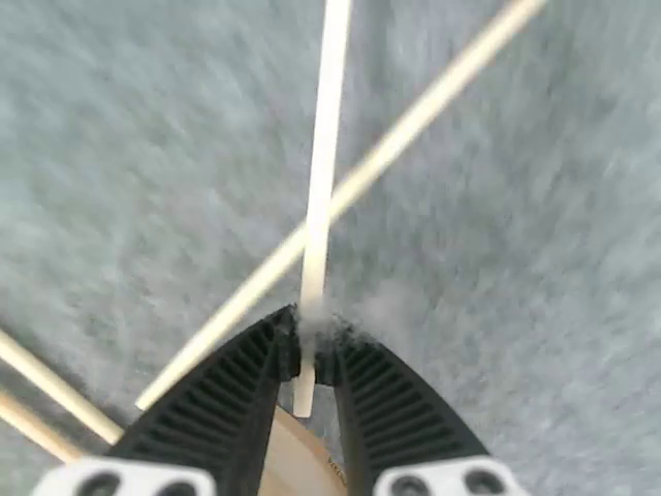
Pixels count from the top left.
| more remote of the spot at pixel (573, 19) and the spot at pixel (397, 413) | The spot at pixel (573, 19) |
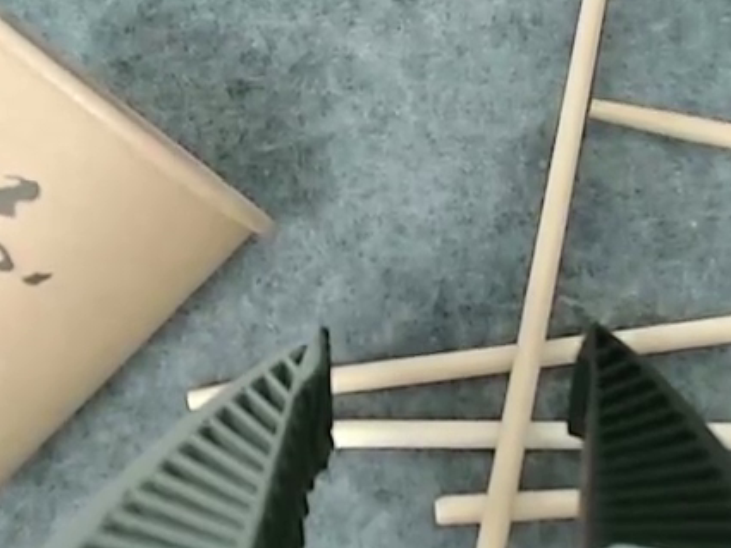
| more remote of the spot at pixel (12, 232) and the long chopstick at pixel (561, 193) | The long chopstick at pixel (561, 193) |
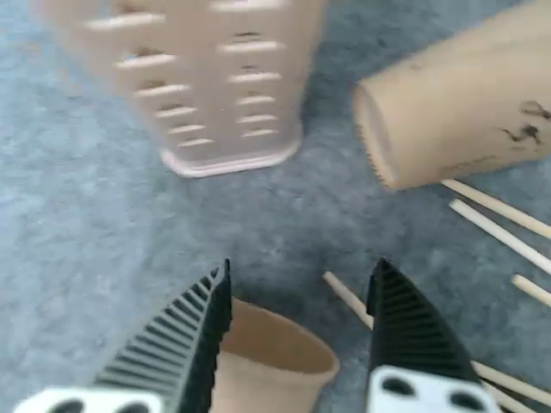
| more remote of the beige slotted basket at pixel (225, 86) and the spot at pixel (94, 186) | The spot at pixel (94, 186) |
